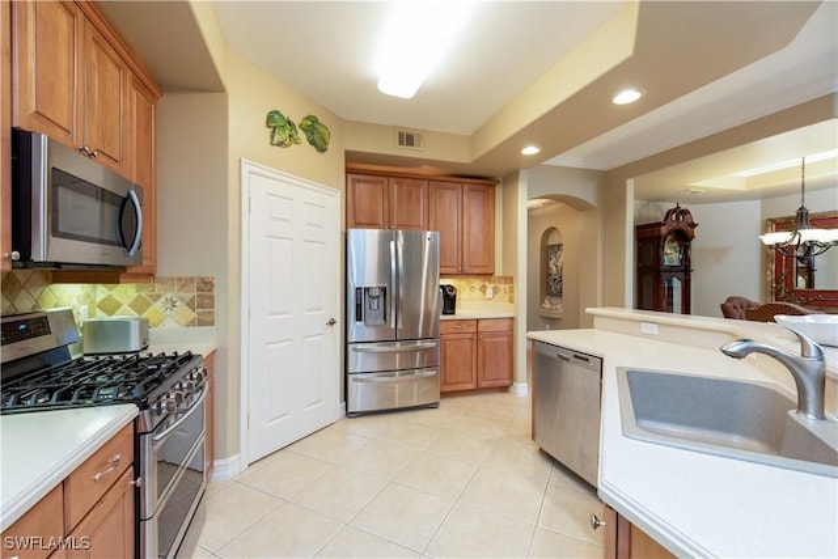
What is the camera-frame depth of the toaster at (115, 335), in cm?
189.2
